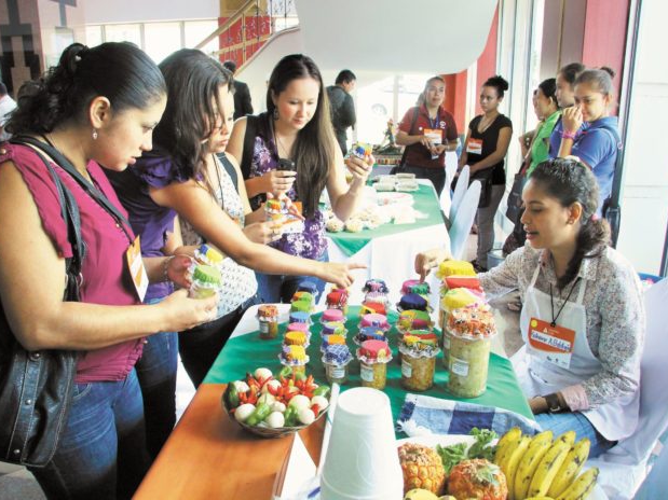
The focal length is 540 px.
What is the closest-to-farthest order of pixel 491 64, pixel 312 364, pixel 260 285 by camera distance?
pixel 312 364 < pixel 260 285 < pixel 491 64

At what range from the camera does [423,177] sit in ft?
17.9

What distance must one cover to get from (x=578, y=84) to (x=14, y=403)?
3.00 metres

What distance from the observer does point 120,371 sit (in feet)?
4.03

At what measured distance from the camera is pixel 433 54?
24.1 feet

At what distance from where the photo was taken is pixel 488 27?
7.13m

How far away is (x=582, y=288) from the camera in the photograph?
166 cm

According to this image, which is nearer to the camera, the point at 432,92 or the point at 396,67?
the point at 432,92

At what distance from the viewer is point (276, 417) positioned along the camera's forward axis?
117 cm

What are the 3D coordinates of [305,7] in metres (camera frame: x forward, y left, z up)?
(7.01, 0.36, 3.15)

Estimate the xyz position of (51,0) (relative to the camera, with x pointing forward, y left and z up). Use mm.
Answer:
(6068, 3174, 2804)

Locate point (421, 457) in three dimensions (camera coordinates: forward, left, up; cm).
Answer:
(95, -15, -36)

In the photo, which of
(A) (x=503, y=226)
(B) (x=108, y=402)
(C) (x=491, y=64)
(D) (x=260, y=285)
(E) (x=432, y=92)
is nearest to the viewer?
(B) (x=108, y=402)

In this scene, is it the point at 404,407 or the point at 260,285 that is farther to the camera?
the point at 260,285

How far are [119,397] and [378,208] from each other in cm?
250

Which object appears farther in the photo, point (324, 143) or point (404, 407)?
point (324, 143)

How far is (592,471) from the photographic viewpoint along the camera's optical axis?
93cm

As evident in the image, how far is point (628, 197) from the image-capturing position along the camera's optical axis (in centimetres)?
356

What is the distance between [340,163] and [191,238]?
0.86 m

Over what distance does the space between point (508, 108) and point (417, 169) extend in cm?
331

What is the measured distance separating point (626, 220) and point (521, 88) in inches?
167

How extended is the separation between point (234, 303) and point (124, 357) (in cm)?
63

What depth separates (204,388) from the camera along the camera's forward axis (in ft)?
4.65
